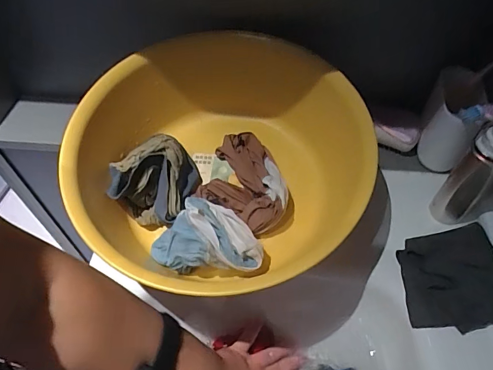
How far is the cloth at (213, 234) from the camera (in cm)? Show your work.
Opposite edges: (151, 247), (263, 247)
Physical span ≈ 12.6 cm
Span in the image = 263 - 151 = 112 px
Focal length ≈ 380 px
Distance from the camera = focal length · physical span / span in the image = 380 · 12.6 / 112 = 42.8 cm
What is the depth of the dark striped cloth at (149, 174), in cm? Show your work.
Opposite edges: (182, 145), (125, 209)
Physical span ≈ 10.7 cm
Span in the image = √((182 - 125)² + (209 - 145)²) = 86 px
Distance from the camera = focal length · physical span / span in the image = 380 · 10.7 / 86 = 47.3 cm
